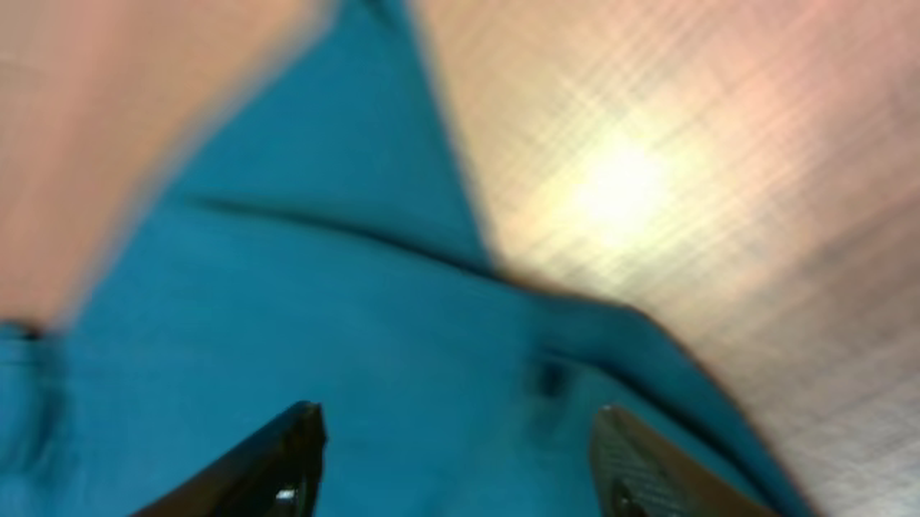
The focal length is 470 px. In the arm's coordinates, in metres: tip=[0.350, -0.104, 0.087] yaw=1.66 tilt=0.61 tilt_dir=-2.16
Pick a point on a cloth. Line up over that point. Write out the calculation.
Cloth: at (302, 286)
Going straight down, the gripper lands at: (573, 337)
Offset right in the picture ≈ -0.149 m
Offset up in the picture ≈ 0.008 m
Picture right, in the arm's axes = (cos(yaw), sin(yaw)) = (cos(1.66), sin(1.66)) = (-0.089, 0.996)
Picture up, in the arm's axes = (-sin(yaw), cos(yaw)) = (-0.996, -0.089)
Move = offset right · picture right + offset up · picture up = -0.149 · (-0.089, 0.996) + 0.008 · (-0.996, -0.089) = (0.005, -0.149) m
New position = tip + move = (0.350, -0.104) + (0.005, -0.149) = (0.355, -0.253) m
Distance to move = √(0.005² + (-0.149)²) = 0.149 m
Already lined up (within 0.02 m)? 0.149 ≥ 0.02, so no
